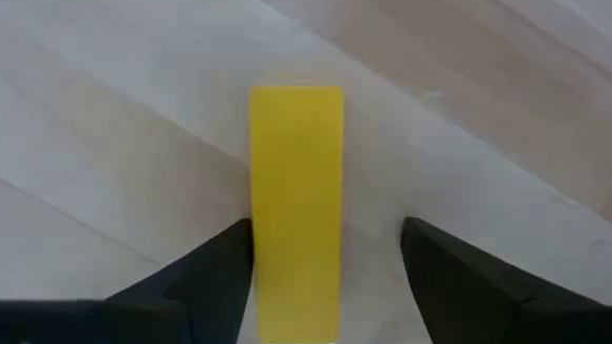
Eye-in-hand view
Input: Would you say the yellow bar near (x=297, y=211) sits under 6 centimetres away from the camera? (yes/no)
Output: no
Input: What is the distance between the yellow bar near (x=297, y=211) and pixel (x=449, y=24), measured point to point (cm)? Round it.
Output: 6 centimetres
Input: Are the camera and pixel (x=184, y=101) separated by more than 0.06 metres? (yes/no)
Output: yes
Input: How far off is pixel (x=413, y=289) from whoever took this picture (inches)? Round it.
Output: 4 inches
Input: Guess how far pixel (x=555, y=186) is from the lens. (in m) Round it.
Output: 0.10 metres
